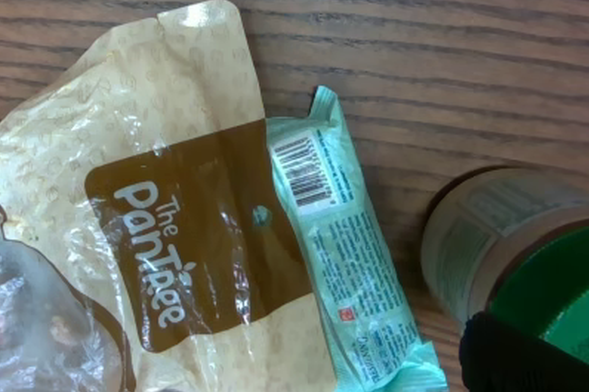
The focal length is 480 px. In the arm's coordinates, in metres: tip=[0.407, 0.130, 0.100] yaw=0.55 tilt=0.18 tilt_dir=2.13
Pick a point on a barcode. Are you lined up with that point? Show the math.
Barcode: at (293, 153)
Spot straight below the gripper: (233, 212)
Offset right in the picture ≈ 0.021 m
Offset up in the picture ≈ 0.017 m
Picture right, in the arm's axes = (cos(yaw), sin(yaw)) = (cos(0.55), sin(0.55)) = (0.853, 0.523)
Picture up, in the arm's axes = (-sin(yaw), cos(yaw)) = (-0.523, 0.853)
Move = offset right × picture right + offset up × picture up = 0.021 × (0.853, 0.523) + 0.017 × (-0.523, 0.853) = (0.009, 0.025) m
New position = tip + move = (0.407, 0.130) + (0.009, 0.025) = (0.416, 0.155) m
Distance to move = √(0.009² + 0.025²) = 0.027 m
Lined up (within 0.02 m)? 0.027 ≥ 0.02, so no
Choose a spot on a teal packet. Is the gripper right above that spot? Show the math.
Teal packet: at (382, 358)
Spot straight below the gripper: (233, 212)
Offset right in the picture ≈ 0.057 m
Offset up in the picture ≈ -0.062 m
Picture right, in the arm's axes = (cos(yaw), sin(yaw)) = (cos(0.55), sin(0.55)) = (0.853, 0.523)
Picture up, in the arm's axes = (-sin(yaw), cos(yaw)) = (-0.523, 0.853)
Move = offset right × picture right + offset up × picture up = 0.057 × (0.853, 0.523) + (-0.062) × (-0.523, 0.853) = (0.081, -0.023) m
New position = tip + move = (0.407, 0.130) + (0.081, -0.023) = (0.488, 0.107) m
Distance to move = √(0.081² + (-0.023)²) = 0.084 m
Lined up (within 0.02 m)? 0.084 ≥ 0.02, so no
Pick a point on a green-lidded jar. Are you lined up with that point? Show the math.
Green-lidded jar: at (543, 258)
Spot straight below the gripper: (233, 212)
Offset right in the picture ≈ 0.084 m
Offset up in the picture ≈ -0.001 m
Picture right, in the arm's axes = (cos(yaw), sin(yaw)) = (cos(0.55), sin(0.55)) = (0.853, 0.523)
Picture up, in the arm's axes = (-sin(yaw), cos(yaw)) = (-0.523, 0.853)
Move = offset right × picture right + offset up × picture up = 0.084 × (0.853, 0.523) + (-0.001) × (-0.523, 0.853) = (0.072, 0.043) m
New position = tip + move = (0.407, 0.130) + (0.072, 0.043) = (0.479, 0.173) m
Distance to move = √(0.072² + 0.043²) = 0.084 m
Lined up (within 0.02 m)? 0.084 ≥ 0.02, so no
